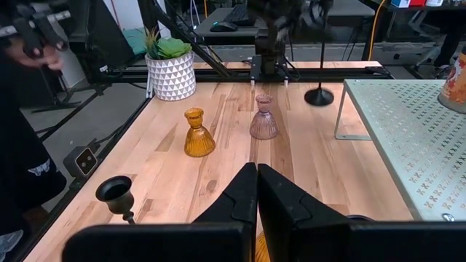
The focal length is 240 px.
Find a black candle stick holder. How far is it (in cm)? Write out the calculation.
Position in the image: (113, 193)
Endpoints: (101, 201), (133, 199)
Apparent span = sqrt((133 - 101)**2 + (201 - 199)**2) = 32 px
Physical span ~ 2.8 cm
Distance from the camera = focal length * physical span / apparent span = 240 * 2.8 / 32 = 21.0 cm
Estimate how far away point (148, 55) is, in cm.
67.1
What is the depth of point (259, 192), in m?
0.089
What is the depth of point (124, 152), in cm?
53.5
